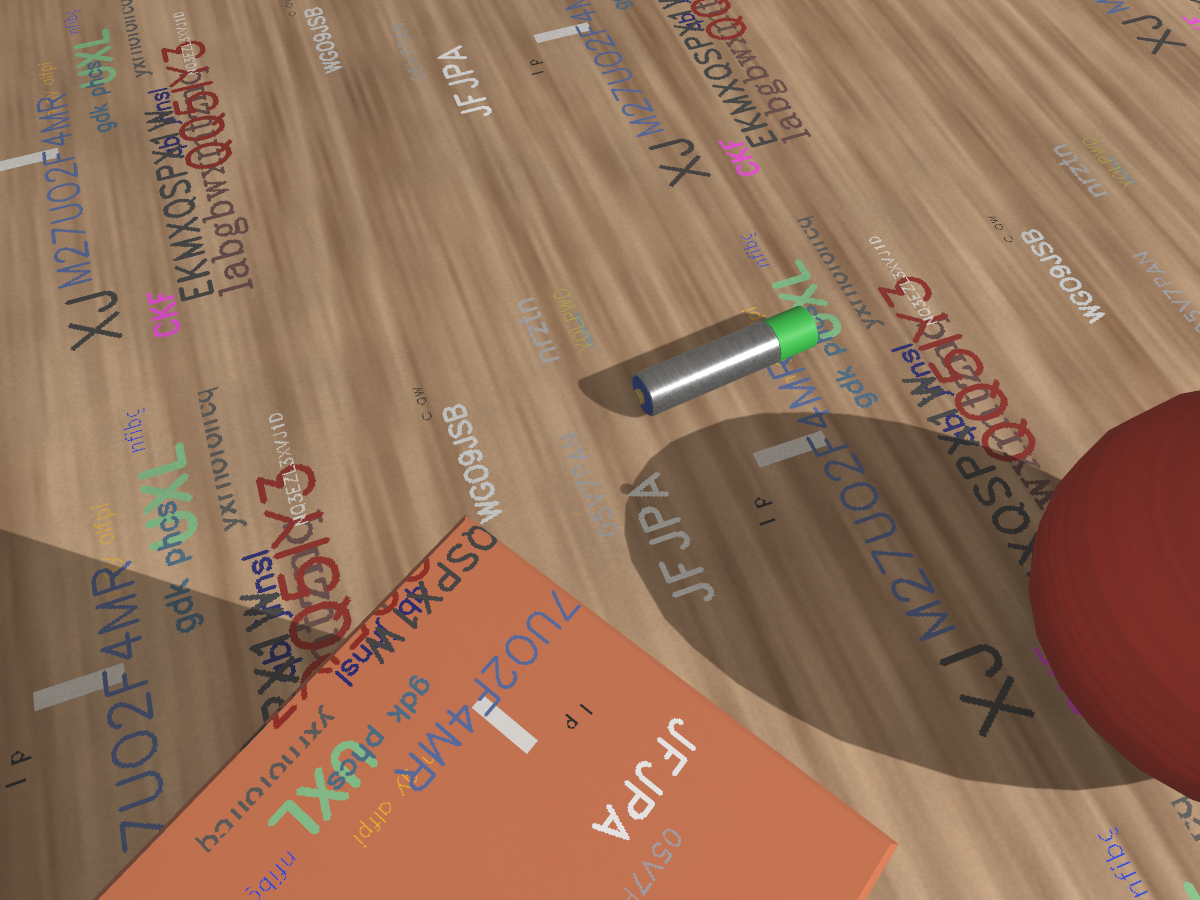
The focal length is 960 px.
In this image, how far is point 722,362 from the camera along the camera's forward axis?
217mm

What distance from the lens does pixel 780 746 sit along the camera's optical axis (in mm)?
184

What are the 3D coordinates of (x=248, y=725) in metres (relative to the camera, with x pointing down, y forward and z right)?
(0.053, 0.185, -0.068)

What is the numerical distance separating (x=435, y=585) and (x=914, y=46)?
24.7cm

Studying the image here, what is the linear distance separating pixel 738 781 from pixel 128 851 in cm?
12.7

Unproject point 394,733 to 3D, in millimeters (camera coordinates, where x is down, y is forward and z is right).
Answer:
(32, 107, -23)

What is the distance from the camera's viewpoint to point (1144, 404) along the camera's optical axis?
0.731ft

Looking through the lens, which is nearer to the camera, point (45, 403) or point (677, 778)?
point (677, 778)

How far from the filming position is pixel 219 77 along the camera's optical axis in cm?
27.9

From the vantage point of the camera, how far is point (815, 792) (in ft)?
0.34

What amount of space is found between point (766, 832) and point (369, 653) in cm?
4.9

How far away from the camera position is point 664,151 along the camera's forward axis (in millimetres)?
264

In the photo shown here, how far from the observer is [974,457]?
8.49 inches

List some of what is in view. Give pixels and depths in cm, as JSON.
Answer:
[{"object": "battery", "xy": [724, 360], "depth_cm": 21.7}]

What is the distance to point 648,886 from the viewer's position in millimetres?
99

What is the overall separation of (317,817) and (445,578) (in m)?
0.03

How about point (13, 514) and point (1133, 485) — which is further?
point (13, 514)
